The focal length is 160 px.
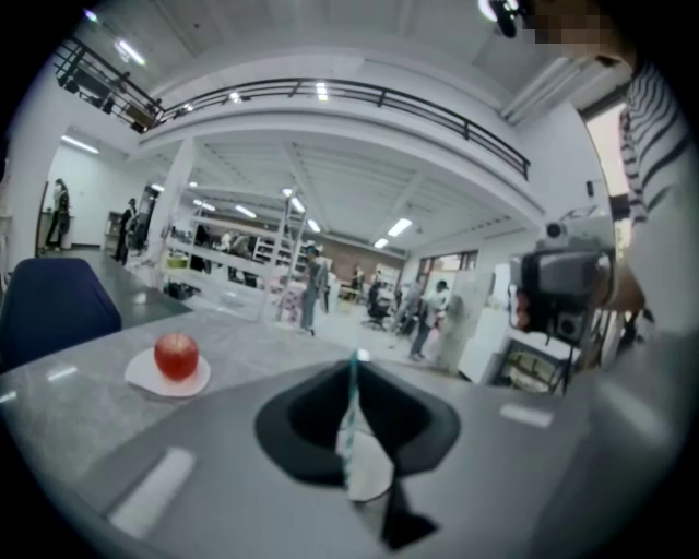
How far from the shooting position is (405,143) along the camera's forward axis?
1.389 metres

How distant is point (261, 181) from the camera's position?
10.893 ft

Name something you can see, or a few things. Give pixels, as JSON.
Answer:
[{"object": "straw", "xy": [352, 411]}]

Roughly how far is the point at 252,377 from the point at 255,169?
13.308ft

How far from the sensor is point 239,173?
2988 mm

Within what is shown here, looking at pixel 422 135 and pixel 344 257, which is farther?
pixel 344 257

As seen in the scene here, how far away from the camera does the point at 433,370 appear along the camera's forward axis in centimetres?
228.3

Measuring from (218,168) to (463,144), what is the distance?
4.679m

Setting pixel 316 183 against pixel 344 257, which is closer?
pixel 316 183

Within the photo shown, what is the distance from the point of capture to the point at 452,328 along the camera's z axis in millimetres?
2688

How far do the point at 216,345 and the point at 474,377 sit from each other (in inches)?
107.97

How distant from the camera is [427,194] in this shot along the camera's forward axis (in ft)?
8.253

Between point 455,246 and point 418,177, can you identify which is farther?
point 455,246

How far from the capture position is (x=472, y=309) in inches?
91.25

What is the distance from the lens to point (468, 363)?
1.997 metres

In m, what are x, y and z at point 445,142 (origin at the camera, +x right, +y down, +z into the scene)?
(1.026, -1.510, 1.324)

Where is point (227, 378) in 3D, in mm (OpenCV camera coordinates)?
(-235, 186, 244)

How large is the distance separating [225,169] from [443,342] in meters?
5.980
